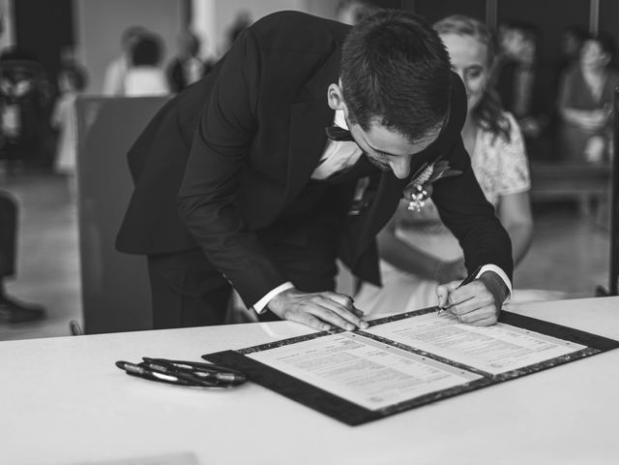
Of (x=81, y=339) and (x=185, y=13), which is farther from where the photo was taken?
(x=185, y=13)

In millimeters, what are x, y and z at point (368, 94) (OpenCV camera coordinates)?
(88, -205, 1302)

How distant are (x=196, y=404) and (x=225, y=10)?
9.34 meters

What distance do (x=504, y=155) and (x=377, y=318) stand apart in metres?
1.04

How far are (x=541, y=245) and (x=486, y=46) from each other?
366 centimetres

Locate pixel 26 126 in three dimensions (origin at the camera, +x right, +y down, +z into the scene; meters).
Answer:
(-3.84, -1.44, 11.90)

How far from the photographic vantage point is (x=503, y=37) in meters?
7.59

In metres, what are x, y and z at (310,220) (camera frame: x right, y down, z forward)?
(0.00, -0.03, 2.10)

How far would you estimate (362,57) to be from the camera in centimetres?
132

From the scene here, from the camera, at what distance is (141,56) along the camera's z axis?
629 centimetres

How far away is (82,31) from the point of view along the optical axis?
12438 millimetres

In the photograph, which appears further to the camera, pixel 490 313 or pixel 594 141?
pixel 594 141

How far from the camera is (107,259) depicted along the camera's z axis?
2180 millimetres

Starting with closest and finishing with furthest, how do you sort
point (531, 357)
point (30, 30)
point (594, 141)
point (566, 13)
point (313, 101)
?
point (531, 357), point (313, 101), point (594, 141), point (566, 13), point (30, 30)

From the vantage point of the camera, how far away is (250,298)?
163 centimetres

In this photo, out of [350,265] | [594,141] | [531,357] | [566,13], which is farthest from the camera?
[566,13]

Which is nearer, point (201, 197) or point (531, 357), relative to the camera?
point (531, 357)

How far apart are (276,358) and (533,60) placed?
656 centimetres

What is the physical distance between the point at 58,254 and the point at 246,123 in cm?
413

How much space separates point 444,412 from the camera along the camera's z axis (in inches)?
41.5

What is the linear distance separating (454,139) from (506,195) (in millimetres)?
735

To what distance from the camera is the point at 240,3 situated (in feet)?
32.8

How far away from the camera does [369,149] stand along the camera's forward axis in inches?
55.3
